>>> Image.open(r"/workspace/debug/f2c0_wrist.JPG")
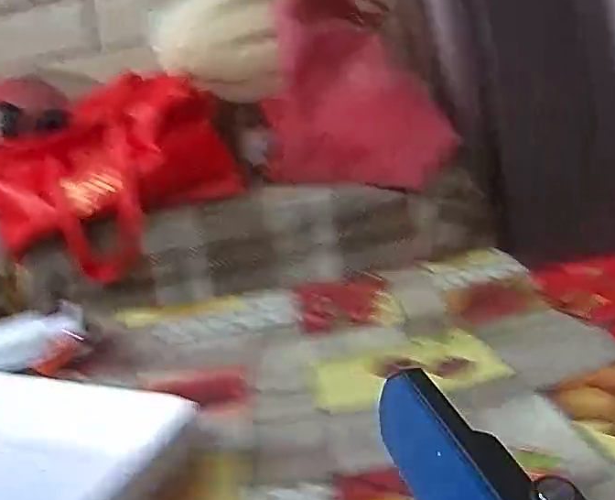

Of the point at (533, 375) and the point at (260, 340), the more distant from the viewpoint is the point at (260, 340).
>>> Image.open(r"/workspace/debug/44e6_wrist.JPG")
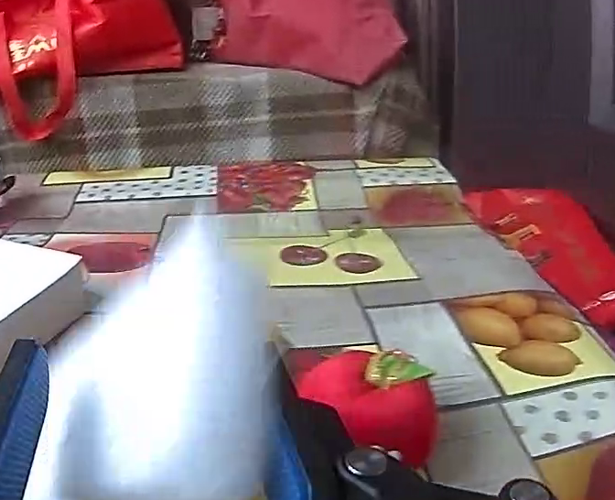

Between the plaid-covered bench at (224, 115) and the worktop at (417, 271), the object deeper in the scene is the plaid-covered bench.
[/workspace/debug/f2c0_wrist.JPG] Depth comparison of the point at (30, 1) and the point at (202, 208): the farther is the point at (30, 1).
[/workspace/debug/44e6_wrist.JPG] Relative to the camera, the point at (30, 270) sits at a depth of 36.9 centimetres.
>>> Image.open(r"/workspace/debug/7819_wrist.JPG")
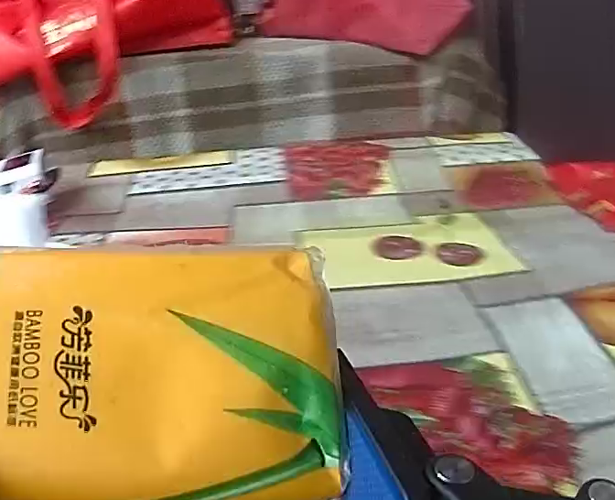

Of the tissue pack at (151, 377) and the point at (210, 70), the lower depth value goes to the tissue pack at (151, 377).
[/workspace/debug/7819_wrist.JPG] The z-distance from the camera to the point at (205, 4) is 72.0 centimetres.
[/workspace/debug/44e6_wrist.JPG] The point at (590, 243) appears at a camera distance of 71.2 centimetres.
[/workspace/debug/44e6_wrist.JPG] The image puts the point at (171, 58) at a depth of 79.7 centimetres.
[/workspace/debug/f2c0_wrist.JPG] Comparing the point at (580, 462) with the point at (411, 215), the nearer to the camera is the point at (580, 462).
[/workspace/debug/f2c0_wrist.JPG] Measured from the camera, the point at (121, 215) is 74.5 centimetres away.
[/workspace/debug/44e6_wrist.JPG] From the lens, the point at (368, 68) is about 74.7 centimetres away.
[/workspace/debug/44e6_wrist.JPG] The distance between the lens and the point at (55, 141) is 76.4 centimetres.
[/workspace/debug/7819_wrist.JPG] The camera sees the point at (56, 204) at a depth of 52.4 centimetres.
